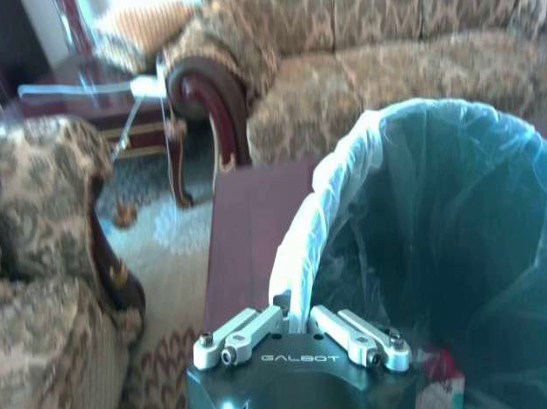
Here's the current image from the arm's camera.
[request] Which of the surface at 127,74 and the surface at 217,35 is the camera farther from?
[reply] The surface at 127,74
[request] Which of the surface at 69,215 and the surface at 536,302 is the camera farther from?
[reply] The surface at 69,215
[request] Which of the surface at 310,53 and the surface at 264,42 is the camera farther from?
[reply] The surface at 310,53
[request] I want to know how far the surface at 190,294 is from the camera.
[reply] Approximately 1.29m
